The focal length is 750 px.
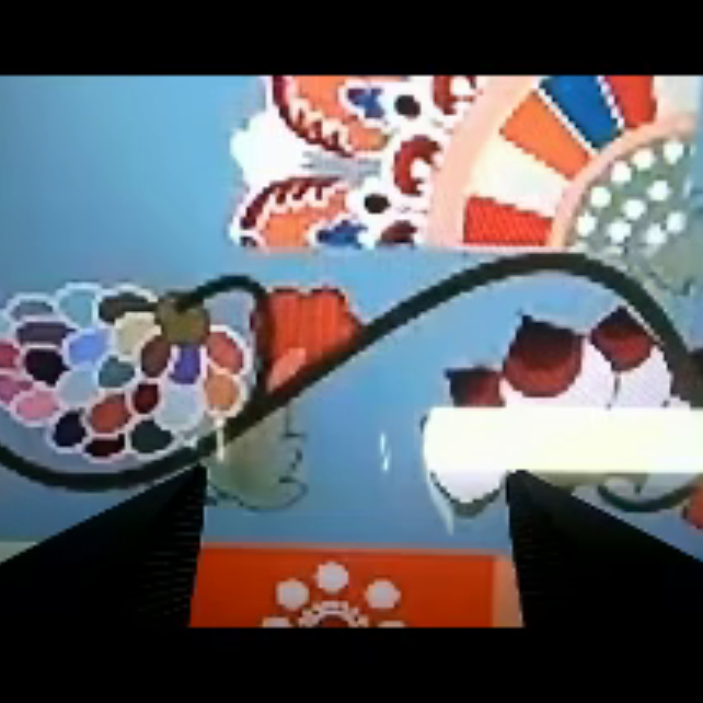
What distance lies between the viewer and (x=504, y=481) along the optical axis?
0.305m

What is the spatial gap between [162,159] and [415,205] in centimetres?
9.3

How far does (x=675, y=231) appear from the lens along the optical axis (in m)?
0.285

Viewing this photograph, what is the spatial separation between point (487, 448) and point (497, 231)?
0.278ft

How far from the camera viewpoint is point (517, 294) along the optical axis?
28.8 cm

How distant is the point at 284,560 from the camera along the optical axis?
0.311 metres

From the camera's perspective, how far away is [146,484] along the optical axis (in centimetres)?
30.1

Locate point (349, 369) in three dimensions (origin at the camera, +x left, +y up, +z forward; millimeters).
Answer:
(1, -7, 292)

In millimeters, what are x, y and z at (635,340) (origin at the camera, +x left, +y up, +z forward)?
(-107, 4, 294)

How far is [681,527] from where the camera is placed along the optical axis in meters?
0.313

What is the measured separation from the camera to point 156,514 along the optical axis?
147mm

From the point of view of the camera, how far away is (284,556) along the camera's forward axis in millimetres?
311

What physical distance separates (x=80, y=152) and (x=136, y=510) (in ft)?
0.559

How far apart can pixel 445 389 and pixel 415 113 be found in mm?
102

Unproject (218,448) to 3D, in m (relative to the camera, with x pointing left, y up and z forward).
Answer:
(0.053, -0.039, 0.298)

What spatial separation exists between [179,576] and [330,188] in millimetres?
164

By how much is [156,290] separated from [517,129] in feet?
0.469

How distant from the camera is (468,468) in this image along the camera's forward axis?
30.4 cm
